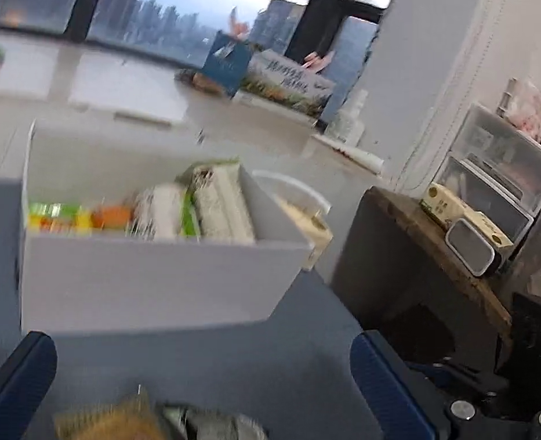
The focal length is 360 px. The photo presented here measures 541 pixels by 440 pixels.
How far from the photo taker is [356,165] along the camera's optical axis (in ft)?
2.869

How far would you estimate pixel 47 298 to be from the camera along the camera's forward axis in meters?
0.239

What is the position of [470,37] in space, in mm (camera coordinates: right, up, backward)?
(527, 451, -713)

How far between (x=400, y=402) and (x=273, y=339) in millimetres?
343

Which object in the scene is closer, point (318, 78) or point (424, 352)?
point (318, 78)

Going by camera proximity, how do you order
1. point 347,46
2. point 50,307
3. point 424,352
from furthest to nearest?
point 424,352, point 347,46, point 50,307

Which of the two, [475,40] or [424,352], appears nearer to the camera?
[475,40]

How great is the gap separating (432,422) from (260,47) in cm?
88.6

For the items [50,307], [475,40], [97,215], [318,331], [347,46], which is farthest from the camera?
[347,46]

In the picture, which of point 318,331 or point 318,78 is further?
point 318,78

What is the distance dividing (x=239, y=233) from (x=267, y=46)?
92.7 centimetres

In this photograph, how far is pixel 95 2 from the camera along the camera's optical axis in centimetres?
74.3

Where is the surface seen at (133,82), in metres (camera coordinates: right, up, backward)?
(-0.256, 0.268, -0.616)

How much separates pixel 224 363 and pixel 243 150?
14.32 inches

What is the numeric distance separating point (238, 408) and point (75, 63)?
67.1 centimetres

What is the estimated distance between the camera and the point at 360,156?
901mm

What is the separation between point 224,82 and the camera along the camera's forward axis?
2.952 ft

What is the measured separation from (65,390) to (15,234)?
0.685 feet

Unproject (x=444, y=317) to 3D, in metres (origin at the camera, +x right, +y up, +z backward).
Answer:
(0.703, -0.369, -1.260)

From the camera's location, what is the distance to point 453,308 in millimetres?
1237

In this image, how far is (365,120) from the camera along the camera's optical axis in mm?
953

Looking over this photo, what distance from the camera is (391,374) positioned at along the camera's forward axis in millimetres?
89

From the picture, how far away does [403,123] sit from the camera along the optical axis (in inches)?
34.32
